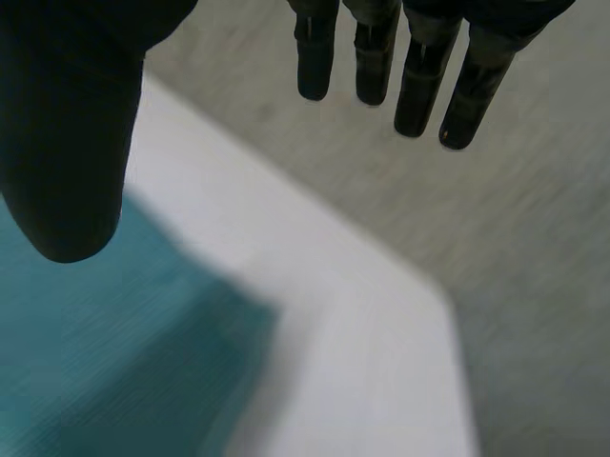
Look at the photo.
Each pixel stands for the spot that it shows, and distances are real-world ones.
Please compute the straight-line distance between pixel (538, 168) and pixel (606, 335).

Around 31.3 cm

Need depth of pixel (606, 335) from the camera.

Around 61.5 cm

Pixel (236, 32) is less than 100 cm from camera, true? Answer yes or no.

Yes

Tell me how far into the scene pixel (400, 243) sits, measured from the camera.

Around 65.2 cm

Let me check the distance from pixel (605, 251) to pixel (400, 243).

Around 30.7 cm

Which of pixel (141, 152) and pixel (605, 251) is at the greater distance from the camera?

Pixel (605, 251)

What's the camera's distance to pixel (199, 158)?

Around 53.9 cm

